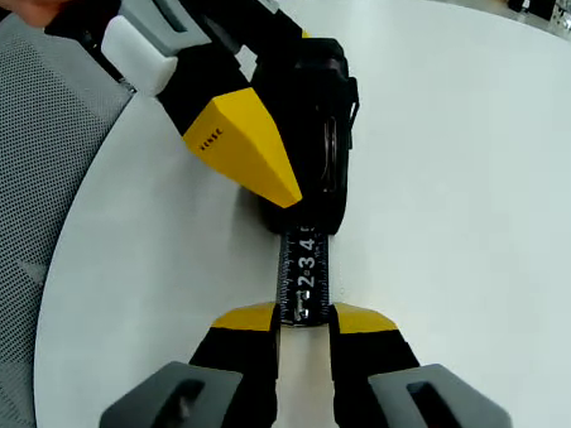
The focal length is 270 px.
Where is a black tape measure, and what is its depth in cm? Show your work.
Position in the image: (305, 246)
Endpoints: (279, 277), (327, 277)
Span in pixels = 327 − 279 = 48 px
True span ≈ 2.2 cm
Depth = focal length × true span / span in pixels = 270 × 2.2 / 48 = 12.4 cm
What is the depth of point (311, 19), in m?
0.323
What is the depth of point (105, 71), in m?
0.249
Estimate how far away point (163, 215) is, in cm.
16.7
